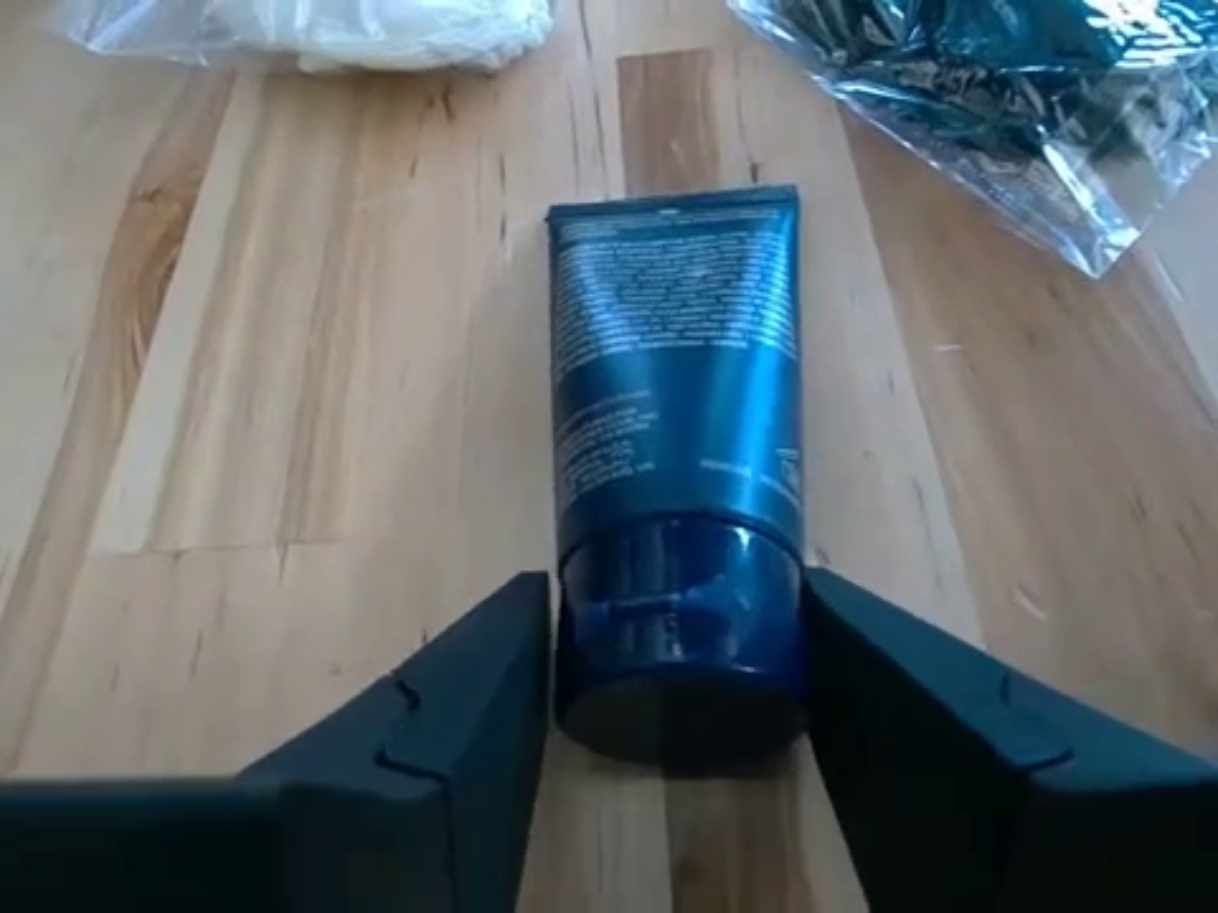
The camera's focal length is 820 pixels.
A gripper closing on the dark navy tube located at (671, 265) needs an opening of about 3.1 centimetres.
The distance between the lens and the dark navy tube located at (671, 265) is 11.9 centimetres.
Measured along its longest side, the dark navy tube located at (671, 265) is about 8.3 centimetres.
